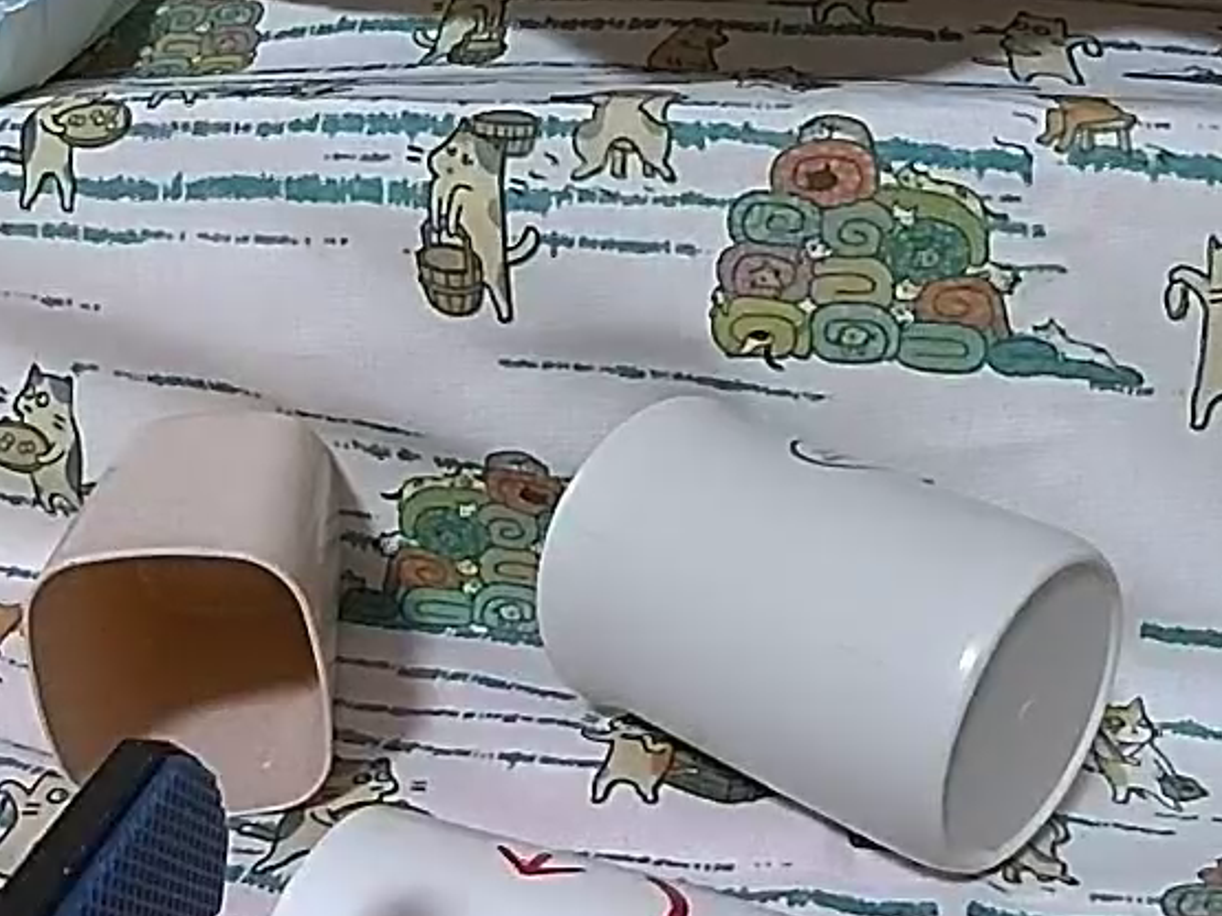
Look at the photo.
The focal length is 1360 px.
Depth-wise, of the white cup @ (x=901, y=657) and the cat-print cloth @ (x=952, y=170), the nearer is the white cup.
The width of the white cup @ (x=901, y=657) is 7.3 cm.
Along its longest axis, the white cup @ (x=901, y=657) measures 13.1 cm.
